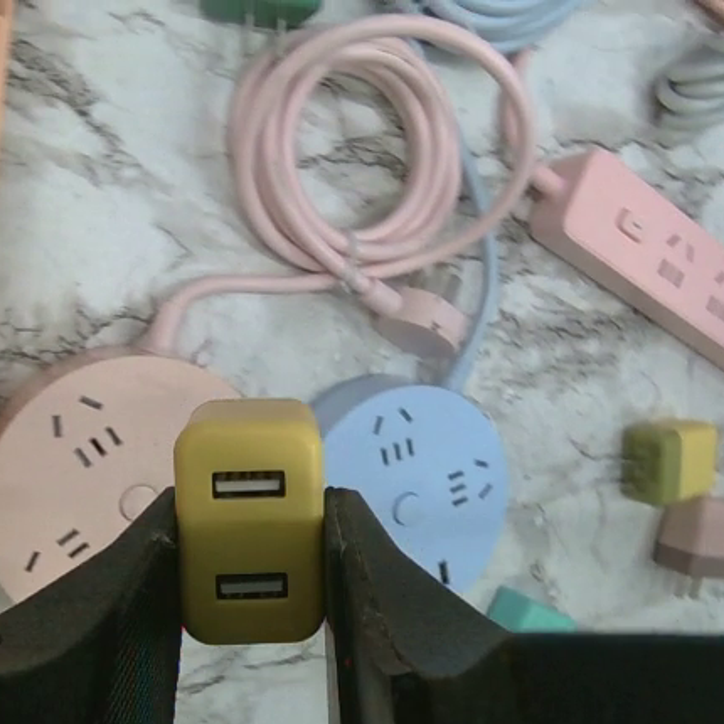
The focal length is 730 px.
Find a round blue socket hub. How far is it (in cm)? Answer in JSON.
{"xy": [415, 450], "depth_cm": 31.0}
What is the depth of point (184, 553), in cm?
12.5
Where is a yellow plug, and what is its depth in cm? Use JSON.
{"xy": [250, 441], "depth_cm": 12.3}
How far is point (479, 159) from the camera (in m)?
0.33
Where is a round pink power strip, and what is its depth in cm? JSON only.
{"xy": [76, 472], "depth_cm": 25.1}
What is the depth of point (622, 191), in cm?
33.5
